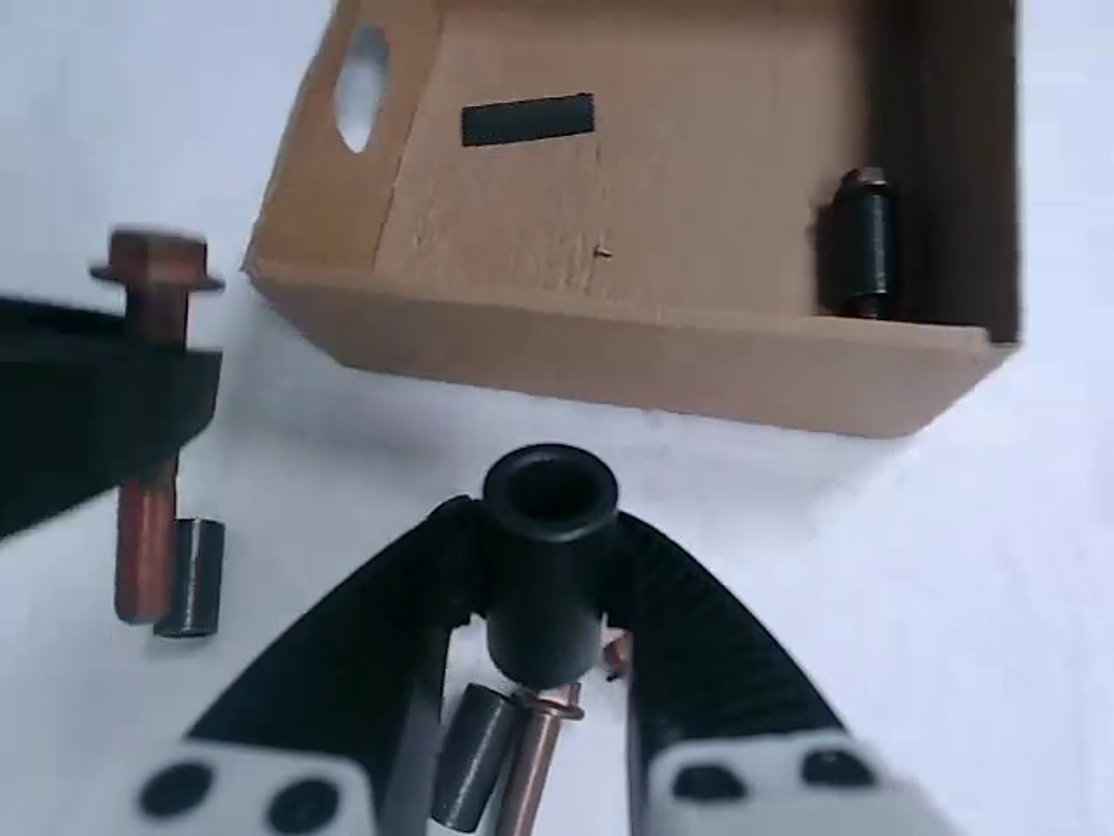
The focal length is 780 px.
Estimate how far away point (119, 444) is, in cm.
11.0
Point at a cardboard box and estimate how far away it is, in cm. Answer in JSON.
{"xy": [427, 256], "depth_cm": 28.0}
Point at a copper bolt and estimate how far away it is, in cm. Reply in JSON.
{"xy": [161, 269], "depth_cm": 13.1}
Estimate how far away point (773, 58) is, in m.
0.292
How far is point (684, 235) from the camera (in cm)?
27.0
